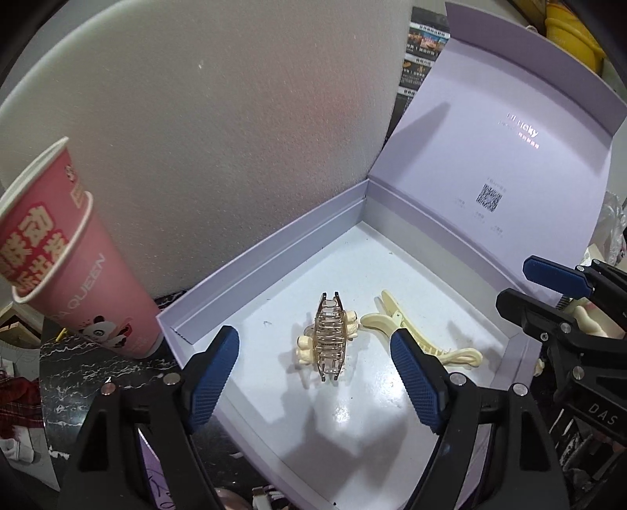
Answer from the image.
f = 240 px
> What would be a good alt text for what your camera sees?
A robot gripper reaches over an open lavender box holding two hair clips, with pink paper cups to the left.
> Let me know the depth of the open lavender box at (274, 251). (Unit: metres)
0.190
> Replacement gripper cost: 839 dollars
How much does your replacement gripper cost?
839 dollars
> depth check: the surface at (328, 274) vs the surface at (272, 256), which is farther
surface at (328, 274)
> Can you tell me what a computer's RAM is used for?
RAM temporarily holds the data and programs a computer is actively using.
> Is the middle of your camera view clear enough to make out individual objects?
Yes, the middle of the view is clear and bright enough to make out individual objects.
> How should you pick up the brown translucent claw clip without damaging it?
Grip it gently across its sides and avoid squeezing hard, since its thin teeth could snap.
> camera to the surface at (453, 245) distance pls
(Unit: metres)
0.187
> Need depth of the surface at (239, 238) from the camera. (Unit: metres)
0.199
